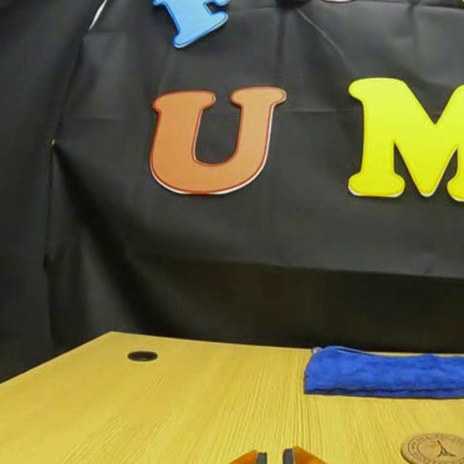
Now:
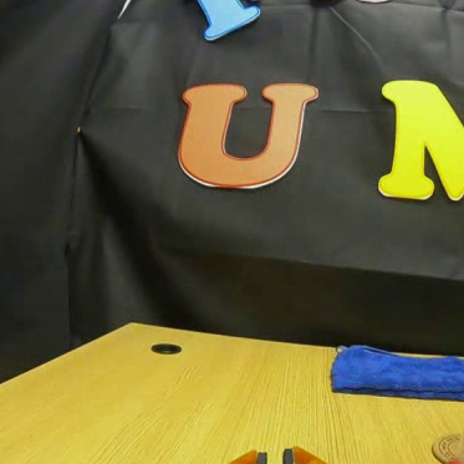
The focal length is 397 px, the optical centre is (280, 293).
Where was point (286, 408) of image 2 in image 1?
[256, 411]
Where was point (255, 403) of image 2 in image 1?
[226, 407]
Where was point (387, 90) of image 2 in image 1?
[354, 88]
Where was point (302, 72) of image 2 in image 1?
[270, 75]
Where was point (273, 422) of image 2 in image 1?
[242, 424]
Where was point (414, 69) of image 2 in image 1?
[382, 66]
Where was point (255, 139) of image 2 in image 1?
[225, 144]
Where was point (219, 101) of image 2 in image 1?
[189, 108]
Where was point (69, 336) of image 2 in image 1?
[51, 346]
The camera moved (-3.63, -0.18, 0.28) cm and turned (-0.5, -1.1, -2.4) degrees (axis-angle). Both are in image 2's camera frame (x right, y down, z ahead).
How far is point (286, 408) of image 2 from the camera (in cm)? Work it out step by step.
Match in image 1: (256, 411)
Lens distortion: too large to triangulate
Depth: about 48.5 cm
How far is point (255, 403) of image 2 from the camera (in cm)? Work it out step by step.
Match in image 1: (226, 407)
Lens distortion: too large to triangulate
Depth: about 48.9 cm
